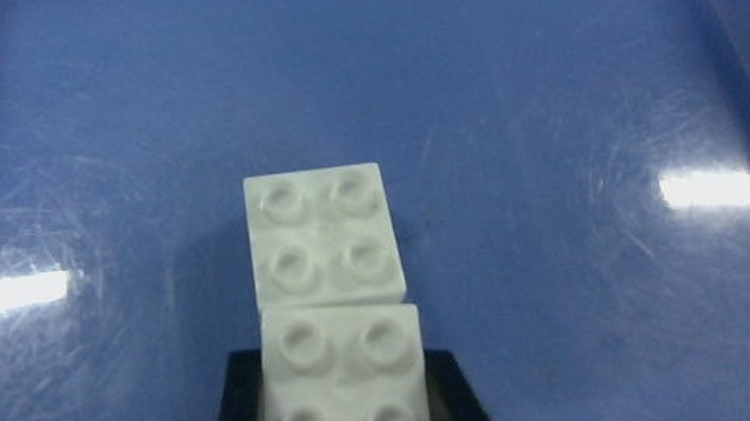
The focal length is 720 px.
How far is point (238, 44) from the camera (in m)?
0.215
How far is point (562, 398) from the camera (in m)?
0.162
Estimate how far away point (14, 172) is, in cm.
19.2
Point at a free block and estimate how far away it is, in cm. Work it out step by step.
Position in the image: (321, 237)
Opposite edges: (251, 248), (393, 230)
Size in the image = √((393 − 251)² + (248 − 230)²) = 143 px
Physical size ≈ 3.1 cm
Distance = focal length × physical size / size in the image = 720 × 3.1 / 143 = 15.6 cm
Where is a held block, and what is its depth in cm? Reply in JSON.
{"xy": [345, 403], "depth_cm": 14.0}
